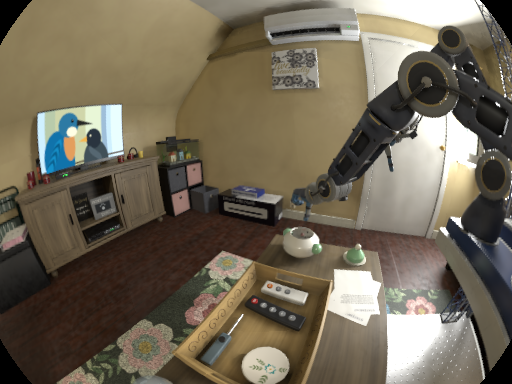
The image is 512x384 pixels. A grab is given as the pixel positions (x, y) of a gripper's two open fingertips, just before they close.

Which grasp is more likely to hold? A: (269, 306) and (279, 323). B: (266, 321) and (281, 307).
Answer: B

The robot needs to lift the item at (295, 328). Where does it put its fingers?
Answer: [[268, 323], [272, 302]]

